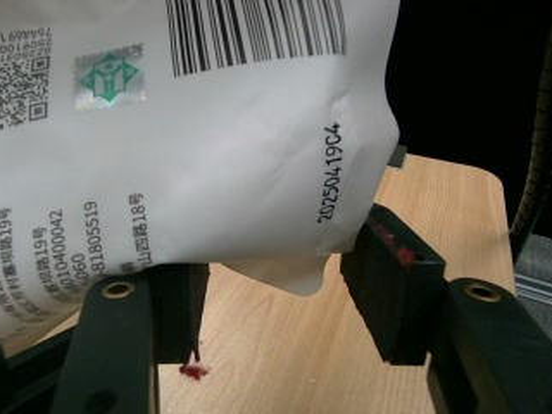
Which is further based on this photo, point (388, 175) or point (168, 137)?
point (388, 175)

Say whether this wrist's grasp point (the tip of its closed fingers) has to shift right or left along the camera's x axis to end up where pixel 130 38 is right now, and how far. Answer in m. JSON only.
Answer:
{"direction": "left", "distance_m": 0.025}

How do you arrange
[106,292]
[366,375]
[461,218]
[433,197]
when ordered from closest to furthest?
[106,292]
[366,375]
[461,218]
[433,197]

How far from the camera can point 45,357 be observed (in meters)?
0.058

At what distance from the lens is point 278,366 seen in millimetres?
189

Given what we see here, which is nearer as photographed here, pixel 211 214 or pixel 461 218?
pixel 211 214

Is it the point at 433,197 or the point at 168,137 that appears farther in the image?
the point at 433,197

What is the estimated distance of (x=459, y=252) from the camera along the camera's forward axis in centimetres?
27.2

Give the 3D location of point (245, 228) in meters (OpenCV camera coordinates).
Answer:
(-0.005, 0.004, 0.063)

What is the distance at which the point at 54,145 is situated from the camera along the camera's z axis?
0.195ft

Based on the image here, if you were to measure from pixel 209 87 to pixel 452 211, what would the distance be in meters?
0.293

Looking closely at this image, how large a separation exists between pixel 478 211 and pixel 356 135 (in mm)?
290

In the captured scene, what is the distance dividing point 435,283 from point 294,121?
0.131 ft

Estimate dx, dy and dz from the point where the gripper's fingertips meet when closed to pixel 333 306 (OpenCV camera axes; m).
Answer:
(0.034, 0.052, 0.110)

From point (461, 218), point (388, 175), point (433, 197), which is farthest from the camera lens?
point (388, 175)

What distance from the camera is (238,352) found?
0.633 ft

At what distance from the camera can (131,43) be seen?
6.4 centimetres

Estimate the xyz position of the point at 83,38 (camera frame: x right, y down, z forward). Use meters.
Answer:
(-0.035, -0.030, 0.064)

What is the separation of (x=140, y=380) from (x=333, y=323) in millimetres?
182

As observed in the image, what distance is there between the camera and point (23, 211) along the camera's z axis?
2.27 inches

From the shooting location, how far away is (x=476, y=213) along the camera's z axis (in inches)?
12.32

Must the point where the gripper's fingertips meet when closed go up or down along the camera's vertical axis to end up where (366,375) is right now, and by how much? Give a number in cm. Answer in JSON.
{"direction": "down", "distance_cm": 7.7}

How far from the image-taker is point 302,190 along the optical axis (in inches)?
2.55

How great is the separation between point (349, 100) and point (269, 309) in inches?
6.76

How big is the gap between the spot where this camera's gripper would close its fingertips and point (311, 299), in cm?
12.5

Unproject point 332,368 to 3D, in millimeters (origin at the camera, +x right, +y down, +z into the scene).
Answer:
(28, 81, 190)

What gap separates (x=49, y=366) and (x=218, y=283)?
17.3 cm
